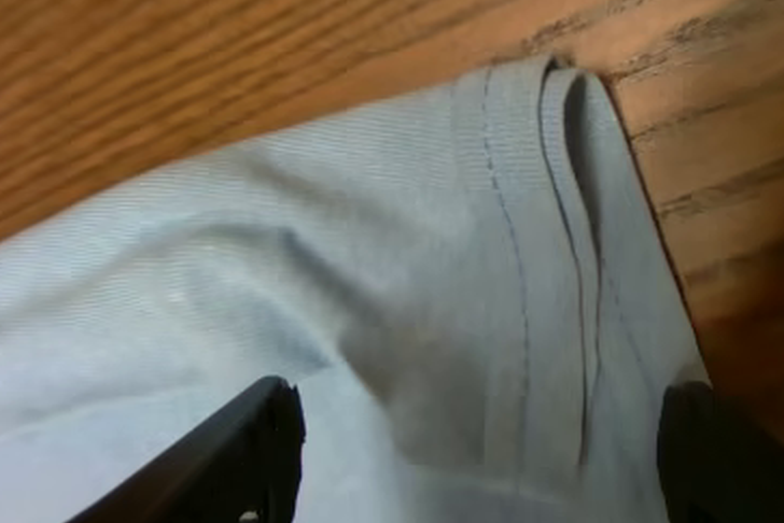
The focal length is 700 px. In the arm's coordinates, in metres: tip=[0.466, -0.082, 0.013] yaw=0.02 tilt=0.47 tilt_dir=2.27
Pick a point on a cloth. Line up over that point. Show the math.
Cloth: at (401, 257)
Where the gripper would land: (516, 365)
Gap right in the picture ≈ -0.021 m
Gap up in the picture ≈ 0.016 m
Picture right, in the arm's axes = (cos(yaw), sin(yaw)) = (cos(0.02), sin(0.02)) = (1.000, 0.020)
Picture up, in the arm's axes = (-sin(yaw), cos(yaw)) = (-0.020, 1.000)
Move = gap right × picture right + gap up × picture up = -0.021 × (1.000, 0.020) + 0.016 × (-0.020, 1.000) = (-0.021, 0.016) m
Goal = tip + move = (0.466, -0.082) + (-0.021, 0.016) = (0.445, -0.066) m
Distance to move = √((-0.021)² + 0.016²) = 0.026 m
Already lined up (within 0.02 m)? 0.026 ≥ 0.02, so no
